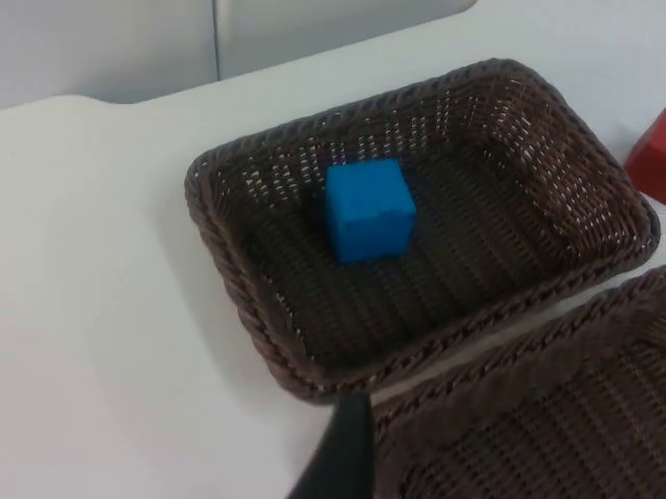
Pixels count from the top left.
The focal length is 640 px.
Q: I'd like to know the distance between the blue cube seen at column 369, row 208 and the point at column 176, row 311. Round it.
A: About 15 cm apart.
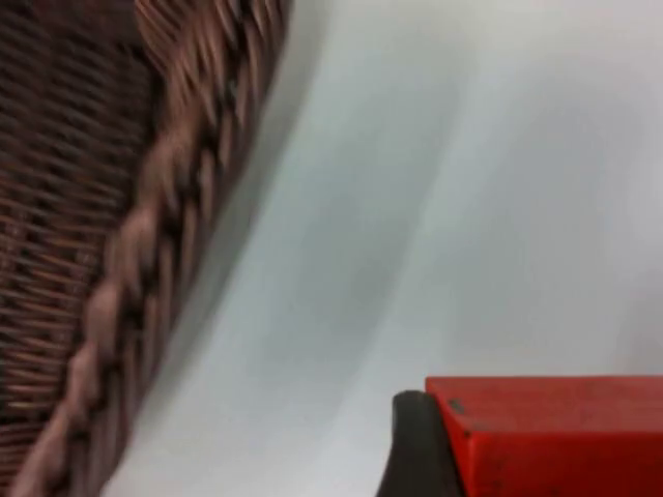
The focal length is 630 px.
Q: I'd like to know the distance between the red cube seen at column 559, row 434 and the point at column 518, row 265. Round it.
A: About 15 cm apart.
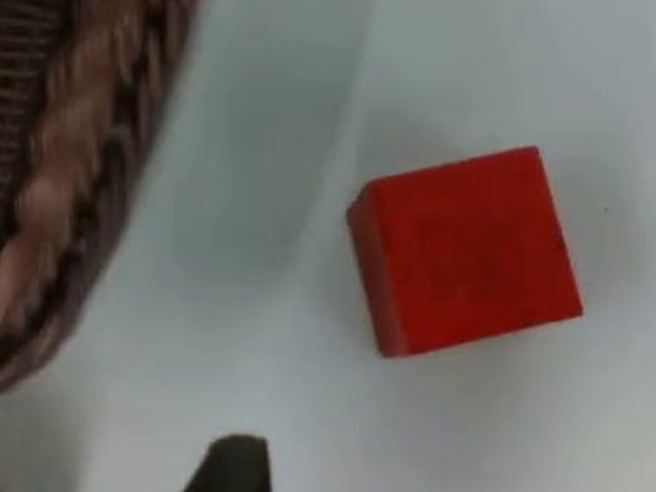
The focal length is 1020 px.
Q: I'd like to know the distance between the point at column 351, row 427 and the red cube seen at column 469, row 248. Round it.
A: About 7 cm apart.
